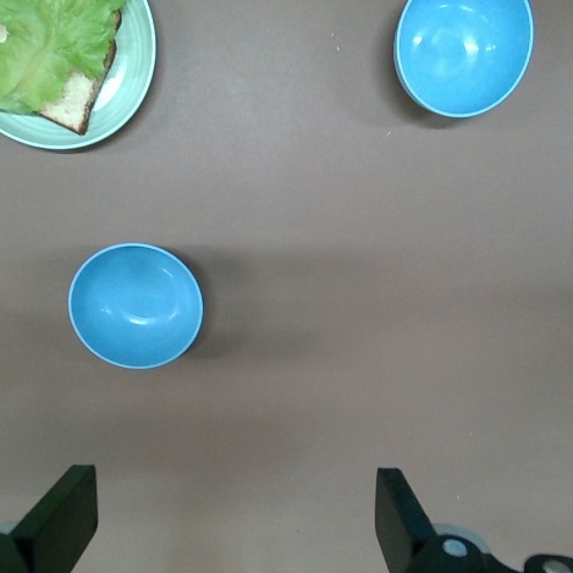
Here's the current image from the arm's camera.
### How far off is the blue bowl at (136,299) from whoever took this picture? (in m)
~0.527 metres.

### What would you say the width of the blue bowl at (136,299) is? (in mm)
~134 millimetres.

